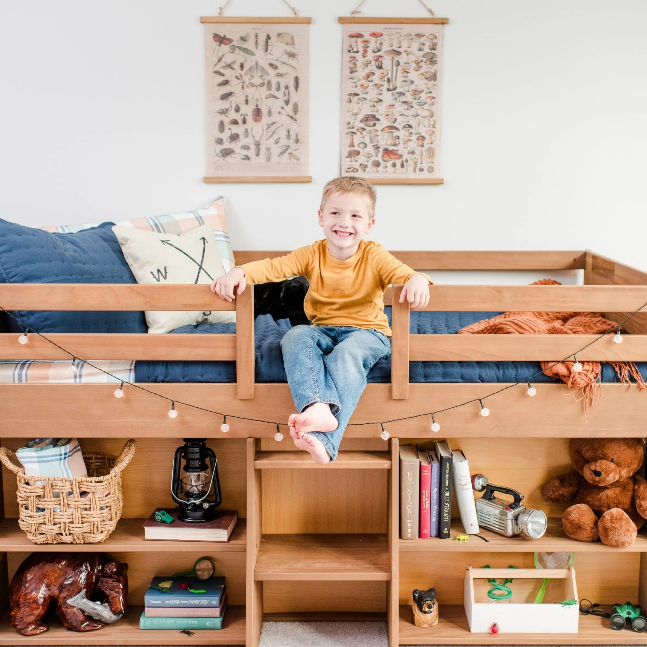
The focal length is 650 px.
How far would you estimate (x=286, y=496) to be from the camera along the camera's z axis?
6.31 ft

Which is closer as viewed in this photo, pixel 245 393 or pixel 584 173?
pixel 245 393

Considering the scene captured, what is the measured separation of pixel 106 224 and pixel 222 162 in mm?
491

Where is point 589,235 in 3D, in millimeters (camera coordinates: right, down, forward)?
(1029, -339, 2521)

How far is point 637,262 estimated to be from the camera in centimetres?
254

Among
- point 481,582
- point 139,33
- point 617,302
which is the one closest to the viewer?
point 617,302

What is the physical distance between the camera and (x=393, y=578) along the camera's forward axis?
1.72 metres

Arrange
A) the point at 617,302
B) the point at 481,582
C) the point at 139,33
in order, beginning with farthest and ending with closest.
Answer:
the point at 139,33 → the point at 481,582 → the point at 617,302

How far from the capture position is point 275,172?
2457mm

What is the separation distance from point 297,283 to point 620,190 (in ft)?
4.28

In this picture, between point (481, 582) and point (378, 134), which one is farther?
point (378, 134)

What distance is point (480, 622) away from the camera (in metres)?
1.80

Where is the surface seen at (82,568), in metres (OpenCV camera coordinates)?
(-0.67, 0.68, 1.81)

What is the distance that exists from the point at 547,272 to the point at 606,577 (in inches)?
44.7

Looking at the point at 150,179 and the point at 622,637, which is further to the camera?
the point at 150,179

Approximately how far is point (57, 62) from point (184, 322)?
117cm

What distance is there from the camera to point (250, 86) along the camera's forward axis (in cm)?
240

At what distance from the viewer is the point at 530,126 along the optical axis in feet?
8.03

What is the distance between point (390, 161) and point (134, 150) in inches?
37.9

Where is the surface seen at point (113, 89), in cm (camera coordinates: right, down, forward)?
(-77, -86, 240)

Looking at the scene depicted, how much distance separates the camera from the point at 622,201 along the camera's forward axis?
8.20ft

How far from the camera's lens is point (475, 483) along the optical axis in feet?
6.09

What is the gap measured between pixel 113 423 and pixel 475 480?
1.01 meters
